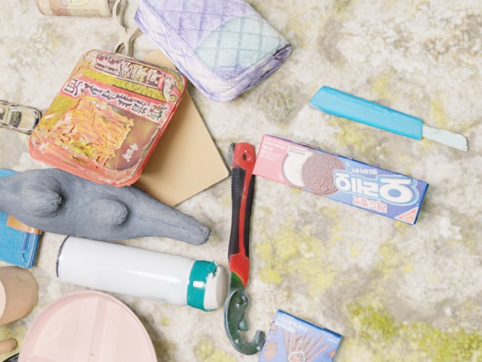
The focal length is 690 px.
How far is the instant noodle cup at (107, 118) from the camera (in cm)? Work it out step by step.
Opposite edges: (138, 60), (75, 175)
Physical size across the view ~ 17.5 cm
Size in pixels = sqrt((138 - 75)**2 + (175 - 60)**2) = 131 px
Depth = focal length * physical size / size in pixels = 690 * 17.5 / 131 = 92.2 cm
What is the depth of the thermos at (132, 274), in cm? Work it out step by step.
Opposite edges: (57, 256), (228, 288)
Physical size across the view ~ 23.2 cm
Size in pixels = sqrt((228 - 57)**2 + (288 - 256)**2) = 174 px
Depth = focal length * physical size / size in pixels = 690 * 23.2 / 174 = 92.0 cm
